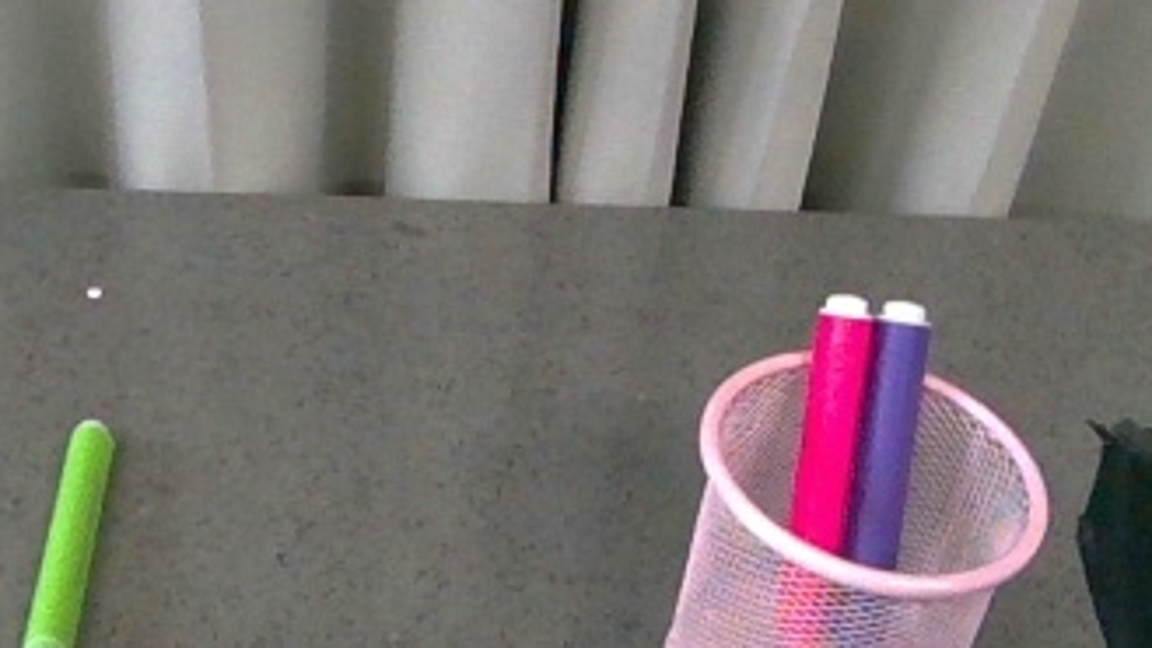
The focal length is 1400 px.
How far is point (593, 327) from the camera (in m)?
0.588
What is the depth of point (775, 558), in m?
0.355
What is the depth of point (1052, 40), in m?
0.622
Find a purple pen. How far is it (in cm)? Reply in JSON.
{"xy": [898, 348], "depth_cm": 36.2}
